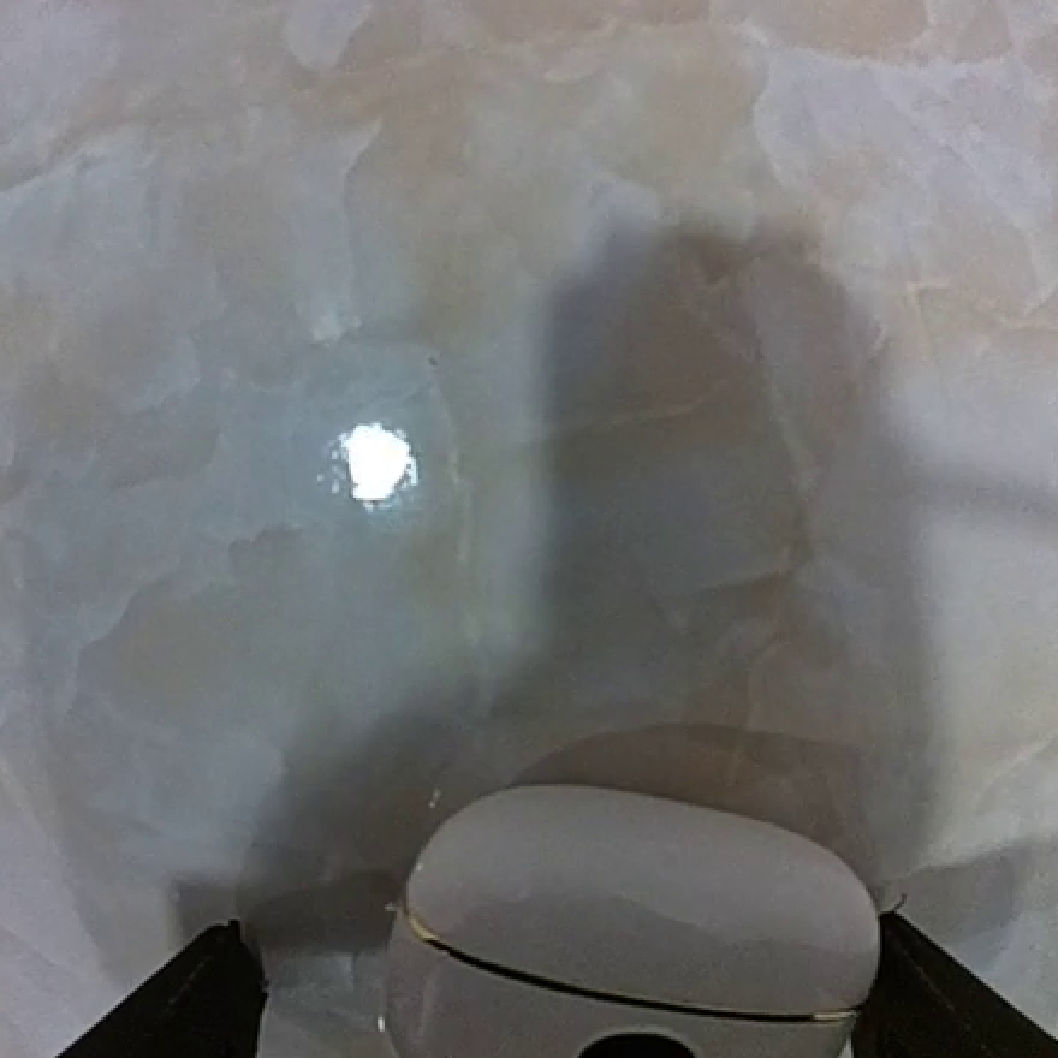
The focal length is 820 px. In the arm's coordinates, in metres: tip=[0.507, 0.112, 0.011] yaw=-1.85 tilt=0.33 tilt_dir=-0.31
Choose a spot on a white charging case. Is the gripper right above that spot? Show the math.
White charging case: pixel (616, 963)
Where the gripper would land: (551, 975)
Error right in the image ≈ 0.007 m
Error up in the image ≈ 0.016 m
Image right, in the arm's axes = (cos(yaw), sin(yaw)) = (cos(-1.85), sin(-1.85)) = (-0.276, -0.961)
Image up, in the arm's axes = (-sin(yaw), cos(yaw)) = (0.961, -0.276)
Move = error right * image right + error up * image up = 0.007 * (-0.276, -0.961) + 0.016 * (0.961, -0.276) = (0.013, -0.011) m
New position = tip + move = (0.507, 0.112) + (0.013, -0.011) = (0.520, 0.101) m
Distance to move = sqrt(0.013^2 + (-0.011)^2) = 0.017 m
Lined up (within 0.02 m)? 0.017 < 0.02, so yes
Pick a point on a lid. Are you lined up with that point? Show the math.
Lid: pixel (595, 890)
Where the gripper would land: (551, 975)
Error right in the image ≈ 0.005 m
Error up in the image ≈ 0.022 m
Image right, in the arm's axes = (cos(yaw), sin(yaw)) = (cos(-1.85), sin(-1.85)) = (-0.276, -0.961)
Image up, in the arm's axes = (-sin(yaw), cos(yaw)) = (0.961, -0.276)
Move = error right * image right + error up * image up = 0.005 * (-0.276, -0.961) + 0.022 * (0.961, -0.276) = (0.020, -0.011) m
New position = tip + move = (0.507, 0.112) + (0.020, -0.011) = (0.527, 0.101) m
Distance to move = sqrt(0.020^2 + (-0.011)^2) = 0.023 m
Lined up (within 0.02 m)? 0.023 >= 0.02, so no
